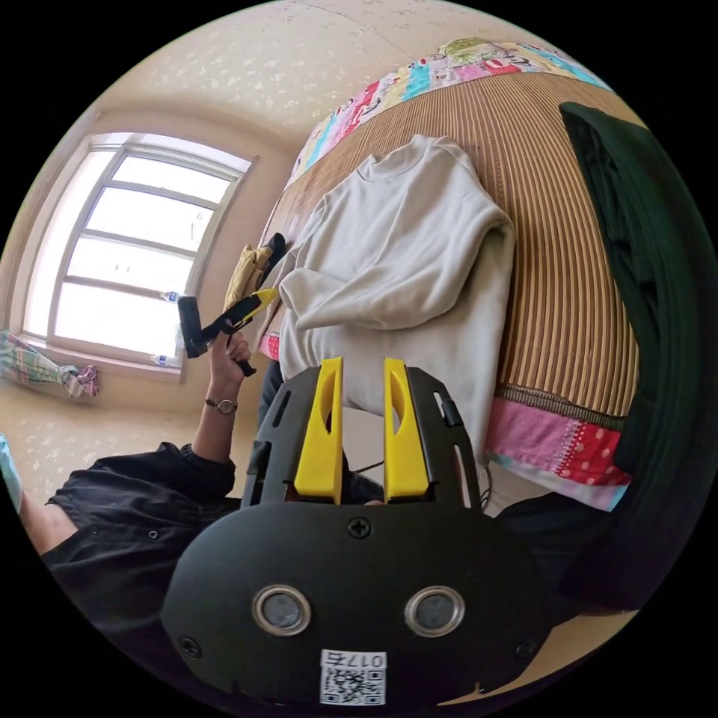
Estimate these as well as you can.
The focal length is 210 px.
ok so pixel (433, 362) and pixel (362, 226), which one is further away from the camera in this shot
Reply in plain English.
=> Pixel (362, 226) is the more distant one.
Tell me the distance from the viewpoint to pixel (420, 419). Reply in plain English.
=> The depth is 3.2 inches.
How distant is pixel (402, 462) from pixel (362, 226)? Reply in plain English.
=> ~17.1 inches
Estimate the real-world distance between pixel (433, 362) and pixel (384, 270). Reply in plain English.
=> That's roughly 6.7 inches.
